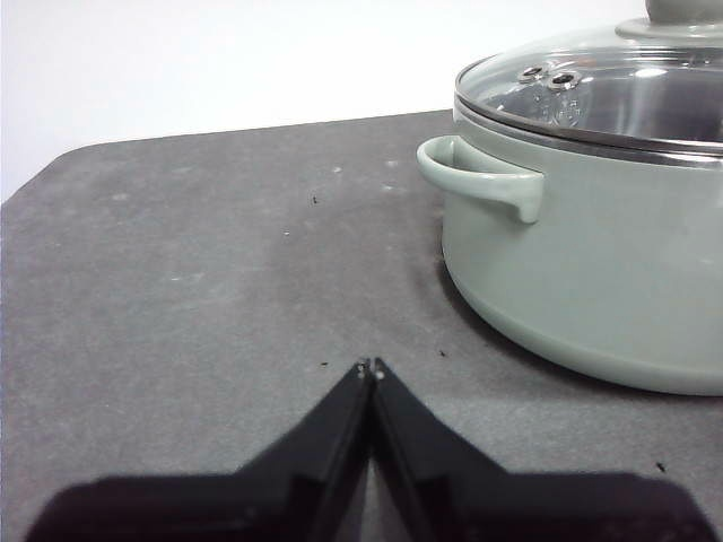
Need the closer of the point at <461, 387> and the sage-green steamer at <599, 260> to the camera.
A: the sage-green steamer at <599, 260> B: the point at <461, 387>
A
Compared with the point at <351, 285>, is the point at <601, 251> farther from the camera?
A: No B: Yes
A
Could you tell me how far apart the sage-green steamer at <599, 260> and the point at <122, 165> really are?
A: 1.258 meters B: 0.603 meters
B
For this image, determine the depth of the point at <122, 165>.
A: 2.911 meters B: 1.375 meters C: 0.307 meters D: 0.650 meters
D
distance camera the point at <452, 189>
A: 0.971 meters B: 0.484 meters C: 1.946 meters D: 0.242 meters
D
Estimate how far from the lens the point at <251, 314> is.
A: 0.036 meters B: 0.078 meters C: 0.359 meters D: 0.167 meters
C
distance camera the point at <520, 193>
A: 0.124 meters B: 0.233 meters
B
The point at <351, 285> from the point at <452, 189>, distance?
A: 0.158 meters B: 0.365 meters C: 0.240 meters D: 0.555 meters
A
